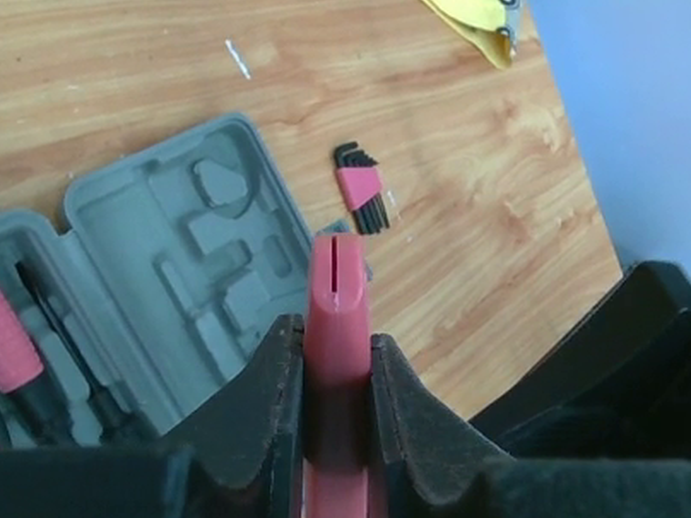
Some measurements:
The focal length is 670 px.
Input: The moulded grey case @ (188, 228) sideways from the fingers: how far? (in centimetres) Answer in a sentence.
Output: Measured left/right from the fingertips, the moulded grey case @ (188, 228) sits 8.3 cm left.
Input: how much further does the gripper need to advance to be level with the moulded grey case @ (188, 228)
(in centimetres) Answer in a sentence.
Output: Measured along the approach axis, the fingertips are short of the moulded grey case @ (188, 228) by 15.3 cm.
